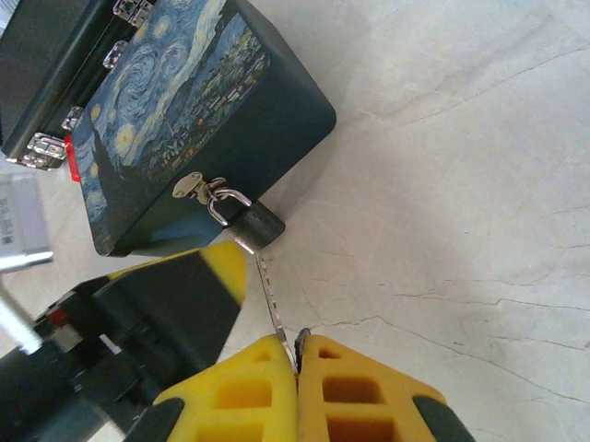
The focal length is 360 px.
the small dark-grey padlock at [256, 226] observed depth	23.5 cm
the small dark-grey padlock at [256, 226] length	5.1 cm
